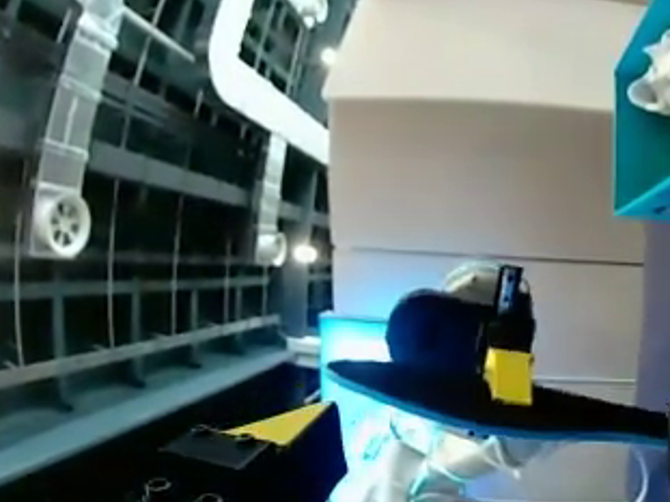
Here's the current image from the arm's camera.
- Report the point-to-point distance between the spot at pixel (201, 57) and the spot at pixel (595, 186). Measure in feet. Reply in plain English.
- About 15.4ft.
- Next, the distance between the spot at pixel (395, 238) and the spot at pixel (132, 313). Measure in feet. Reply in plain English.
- approx 14.3ft
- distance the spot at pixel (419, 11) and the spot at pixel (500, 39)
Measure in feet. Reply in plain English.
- ~1.5ft
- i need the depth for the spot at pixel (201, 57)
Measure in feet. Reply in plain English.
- Depth: 16.1ft.
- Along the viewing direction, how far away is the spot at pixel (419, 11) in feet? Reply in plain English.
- Around 6.4ft.
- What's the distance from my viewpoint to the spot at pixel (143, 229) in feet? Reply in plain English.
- Somewhere near 17.3ft.
